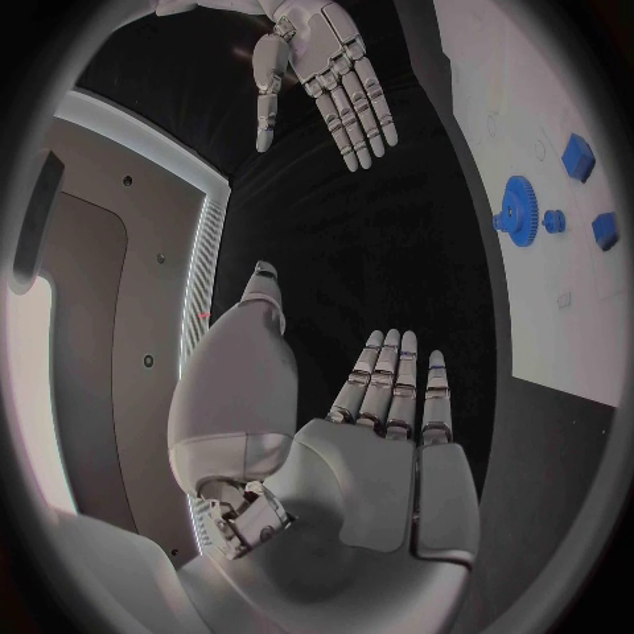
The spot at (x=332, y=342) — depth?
About 27.1 inches.
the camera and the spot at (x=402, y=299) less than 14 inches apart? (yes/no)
No.
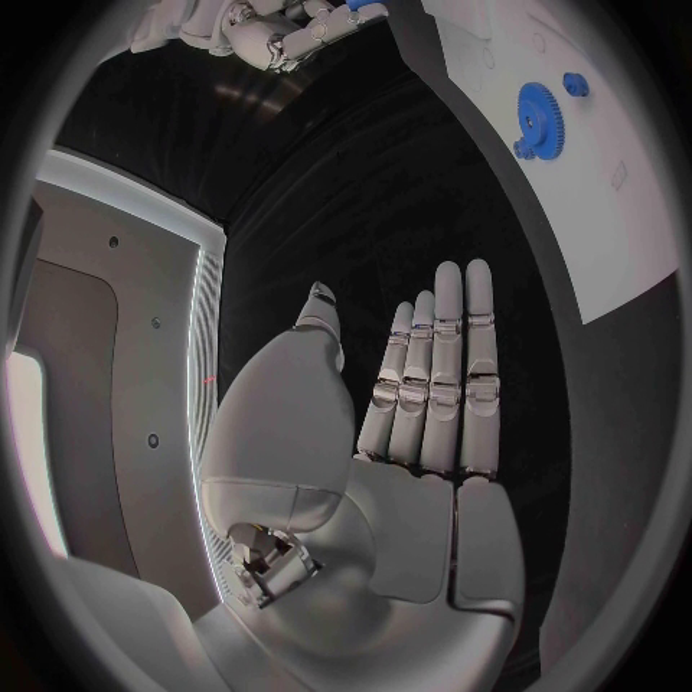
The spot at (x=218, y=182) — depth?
About 44.6 inches.
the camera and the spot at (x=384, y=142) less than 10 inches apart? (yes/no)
No.
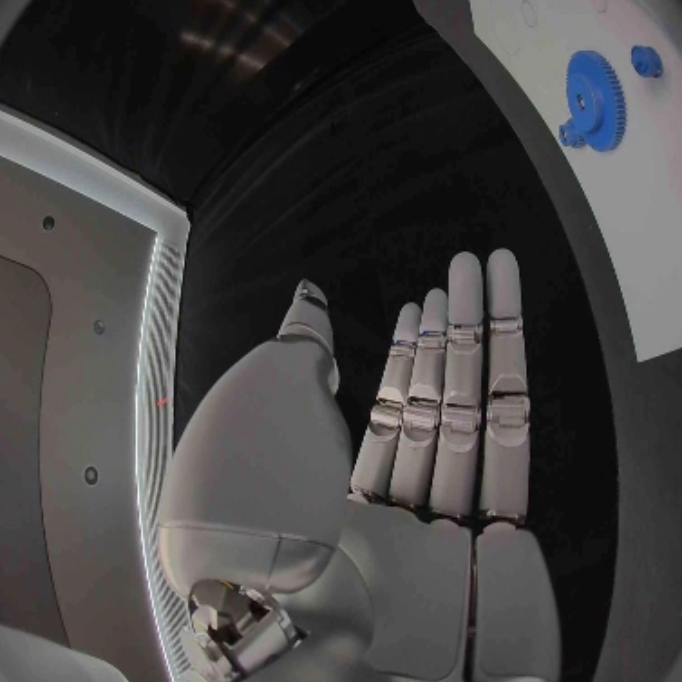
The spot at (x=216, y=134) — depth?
About 45.4 inches.
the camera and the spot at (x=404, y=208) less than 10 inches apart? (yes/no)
No.
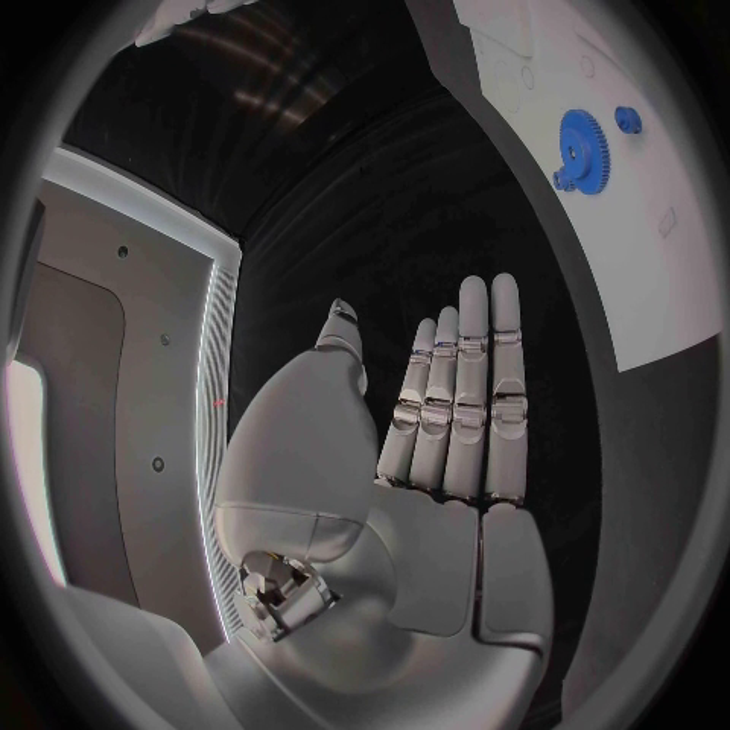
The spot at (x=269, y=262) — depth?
About 44.7 inches.
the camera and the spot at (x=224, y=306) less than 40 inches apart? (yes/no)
No.
